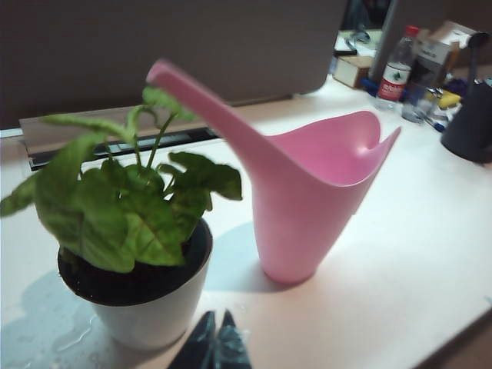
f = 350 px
Relative to my fingers, the potted plant at pixel (134, 254) is on my left.
From the hand's current position, the watering can at pixel (304, 201) is to the right.
In the gripper's forward direction, the gap from the tips to the watering can at pixel (304, 201) measures 0.214 meters.
